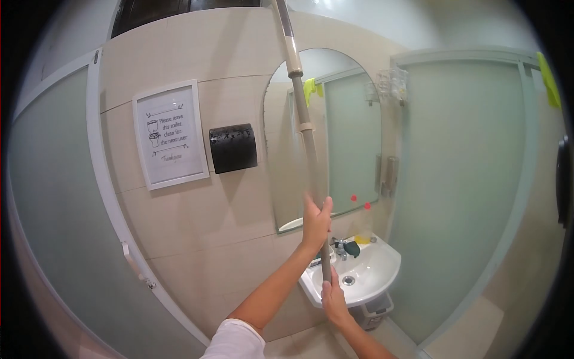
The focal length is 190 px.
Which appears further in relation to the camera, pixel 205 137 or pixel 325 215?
pixel 205 137

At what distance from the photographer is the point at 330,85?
4.187 ft

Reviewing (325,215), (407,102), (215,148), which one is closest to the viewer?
(325,215)

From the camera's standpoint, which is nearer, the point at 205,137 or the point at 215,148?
the point at 215,148

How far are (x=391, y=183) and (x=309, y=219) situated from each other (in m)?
0.705

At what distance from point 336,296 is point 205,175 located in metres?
0.527

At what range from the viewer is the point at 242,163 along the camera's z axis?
486mm

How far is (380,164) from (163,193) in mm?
977

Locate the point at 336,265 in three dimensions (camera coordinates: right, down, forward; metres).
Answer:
(0.229, 0.414, 0.815)

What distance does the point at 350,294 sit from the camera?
29.24 inches

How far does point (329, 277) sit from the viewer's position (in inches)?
15.75

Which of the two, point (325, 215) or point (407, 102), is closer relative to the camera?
point (325, 215)

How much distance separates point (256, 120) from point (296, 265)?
0.458 meters

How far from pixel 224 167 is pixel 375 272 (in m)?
0.813

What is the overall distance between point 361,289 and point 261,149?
0.787m

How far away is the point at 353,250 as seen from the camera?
0.829m

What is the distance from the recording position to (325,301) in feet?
1.197

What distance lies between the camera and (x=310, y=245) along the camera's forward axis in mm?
352

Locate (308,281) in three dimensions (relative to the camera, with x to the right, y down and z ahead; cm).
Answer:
(8.0, 41.3, 68.1)

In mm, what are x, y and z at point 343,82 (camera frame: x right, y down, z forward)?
(360, -650, 1063)

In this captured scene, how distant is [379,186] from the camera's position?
2.956ft

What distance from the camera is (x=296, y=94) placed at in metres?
0.387

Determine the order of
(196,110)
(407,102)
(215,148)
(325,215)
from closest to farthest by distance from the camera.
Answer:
1. (325,215)
2. (215,148)
3. (196,110)
4. (407,102)
